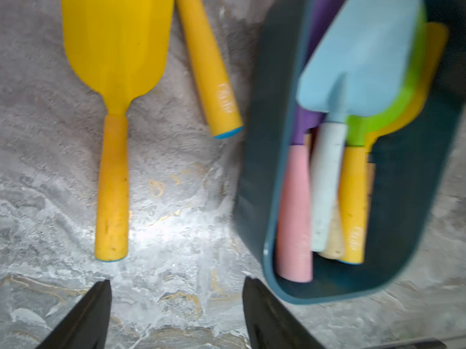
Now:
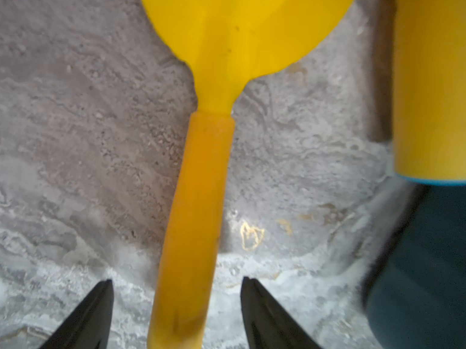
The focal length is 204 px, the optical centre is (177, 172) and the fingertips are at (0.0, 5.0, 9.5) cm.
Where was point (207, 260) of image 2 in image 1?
[120, 188]
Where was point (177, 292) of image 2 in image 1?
[106, 209]
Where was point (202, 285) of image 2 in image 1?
[119, 205]
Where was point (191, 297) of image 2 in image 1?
[114, 210]
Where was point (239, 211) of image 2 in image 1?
[145, 171]
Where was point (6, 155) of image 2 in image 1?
out of view
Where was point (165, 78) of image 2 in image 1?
[90, 101]
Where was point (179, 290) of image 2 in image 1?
[106, 207]
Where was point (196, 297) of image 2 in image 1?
[117, 211]
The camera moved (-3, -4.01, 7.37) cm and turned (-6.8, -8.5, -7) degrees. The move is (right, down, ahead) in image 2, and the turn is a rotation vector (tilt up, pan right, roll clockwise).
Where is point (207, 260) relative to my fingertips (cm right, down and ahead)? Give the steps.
In image 1: (120, 188)
Lens distortion: small
With the camera's turn undone = (120, 188) rotated by (6.8, 8.5, 7) degrees = (152, 159)
Shift in y = 159 - 260 = -101 px
Pixels from centre = 159 - 172 = -13 px
Depth = (focal length * move down - pixels from centre * move ahead) / shift = (204 * (-4.01) - (-13) * 7.37) / (-101) = (-818.04 - (-95.81)) / (-101) = -722.23 / (-101) = 7.2 cm
Right of the camera: about 1.1 cm
Down from the camera: about 2.9 cm
From the fingertips = (right, down, depth) - fingertips = (1.1, 2.9, 7.2) - (0.0, 5.0, 9.5) = (1.1, -2.1, -2.3) cm
Would closing now pinch that exact spot? no
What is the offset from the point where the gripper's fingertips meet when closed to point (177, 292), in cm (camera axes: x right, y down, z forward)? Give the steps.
In image 1: (106, 209)
Lens distortion: small
With the camera's turn undone = (106, 209) rotated by (6.8, 8.5, 7) degrees = (137, 177)
Shift in y = 177 - 292 = -115 px
Pixels from centre = 177 - 172 = 5 px
Depth = (focal length * move down - pixels from centre * move ahead) / shift = (204 * (-4.01) - 5 * 7.37) / (-115) = (-818.04 - 36.85) / (-115) = -854.89 / (-115) = 7.4 cm
Right of the camera: about 0.0 cm
Down from the camera: about 4.1 cm
From the fingertips = (right, down, depth) - fingertips = (0.0, 4.1, 7.4) - (0.0, 5.0, 9.5) = (0.0, -0.9, -2.1) cm
Would closing now pinch that exact spot? maybe
